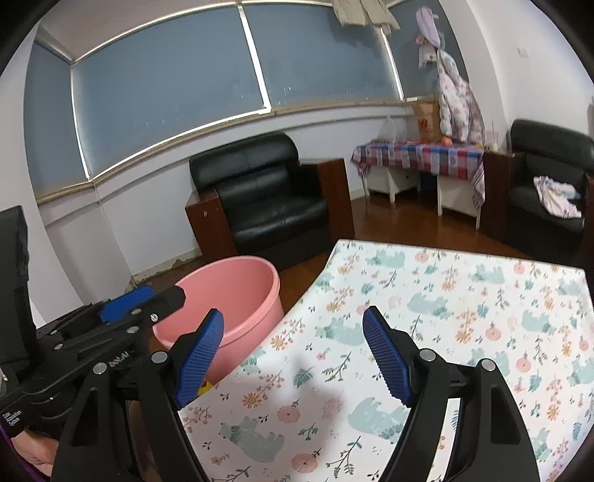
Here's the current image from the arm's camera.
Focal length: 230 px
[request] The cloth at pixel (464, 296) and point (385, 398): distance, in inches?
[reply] ~7.2 inches
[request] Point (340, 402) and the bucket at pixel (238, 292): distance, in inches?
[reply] ~12.3 inches
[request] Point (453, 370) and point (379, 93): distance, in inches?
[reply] ~103.1 inches
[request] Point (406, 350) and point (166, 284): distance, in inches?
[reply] ~70.4 inches
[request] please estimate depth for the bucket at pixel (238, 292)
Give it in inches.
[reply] ~17.6 inches
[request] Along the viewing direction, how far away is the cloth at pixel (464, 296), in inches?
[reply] ~9.8 inches
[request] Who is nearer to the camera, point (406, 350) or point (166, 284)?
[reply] Point (406, 350)
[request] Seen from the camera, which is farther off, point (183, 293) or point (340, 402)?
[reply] Point (340, 402)
